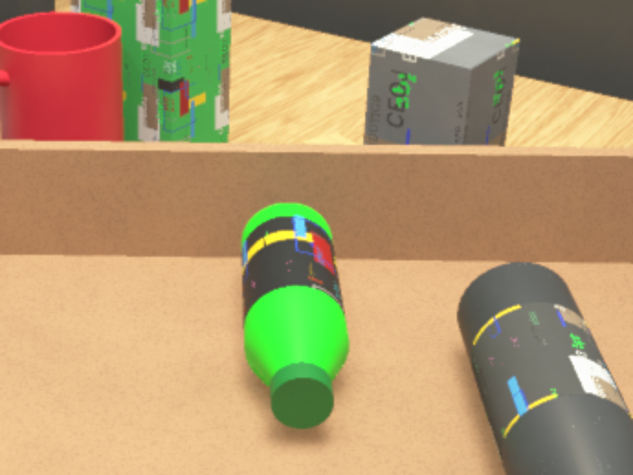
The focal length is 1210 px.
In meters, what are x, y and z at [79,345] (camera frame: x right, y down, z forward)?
(-0.129, 0.059, 0.650)

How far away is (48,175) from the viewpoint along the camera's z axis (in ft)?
2.33

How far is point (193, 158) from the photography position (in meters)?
0.71

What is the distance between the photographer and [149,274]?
2.366 feet

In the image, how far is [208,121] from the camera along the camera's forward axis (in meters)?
0.85

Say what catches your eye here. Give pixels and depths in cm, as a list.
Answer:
- box (162, 26): 78.4 cm
- bottle (571, 450): 50.9 cm

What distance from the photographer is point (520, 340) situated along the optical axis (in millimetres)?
578

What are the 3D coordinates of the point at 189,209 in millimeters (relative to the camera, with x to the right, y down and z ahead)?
(-77, -17, 726)

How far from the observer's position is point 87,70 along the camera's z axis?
0.74m

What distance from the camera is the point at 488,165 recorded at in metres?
0.73

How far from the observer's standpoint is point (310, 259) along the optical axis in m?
0.64
